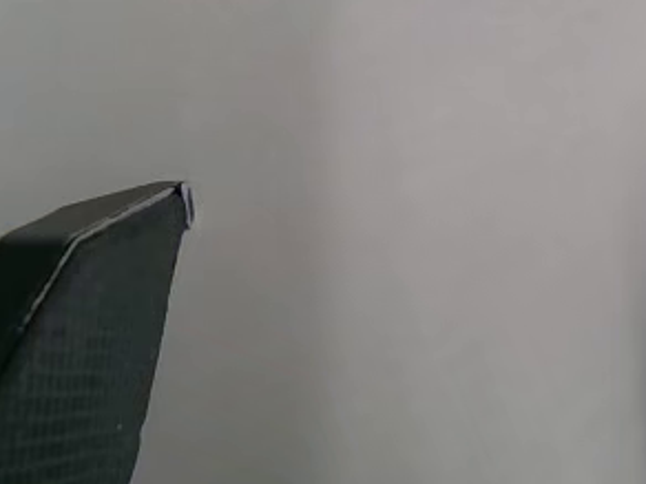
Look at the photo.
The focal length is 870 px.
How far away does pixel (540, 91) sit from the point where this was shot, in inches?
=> 4.7
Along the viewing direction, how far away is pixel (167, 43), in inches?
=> 4.9
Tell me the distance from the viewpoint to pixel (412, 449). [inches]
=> 4.2
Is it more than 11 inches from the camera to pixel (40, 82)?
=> no
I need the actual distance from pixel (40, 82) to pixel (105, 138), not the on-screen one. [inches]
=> 0.5
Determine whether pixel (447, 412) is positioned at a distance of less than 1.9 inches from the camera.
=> no
